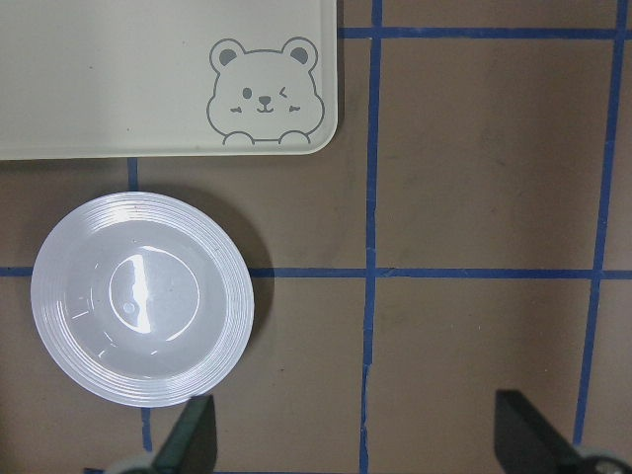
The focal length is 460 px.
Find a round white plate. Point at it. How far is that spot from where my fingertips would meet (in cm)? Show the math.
Where the fingertips would meet: at (352, 405), depth ≈ 16.0 cm
Round white plate: at (143, 305), depth ≈ 48.5 cm
Ahead = object depth - fingertip depth = 48.5 - 16.0 = 32.5 cm
Right of the fingertips ≈ -20.0 cm
Down from the fingertips ≈ 1.6 cm
Total distance = √(ahead² + right² + down²) = √(32.5² + (-20.0)² + 1.6²) = 38.2 cm
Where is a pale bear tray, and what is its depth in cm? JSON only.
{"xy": [106, 78], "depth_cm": 44.8}
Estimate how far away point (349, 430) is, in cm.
51.2
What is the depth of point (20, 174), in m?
0.47
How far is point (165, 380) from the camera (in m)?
0.48
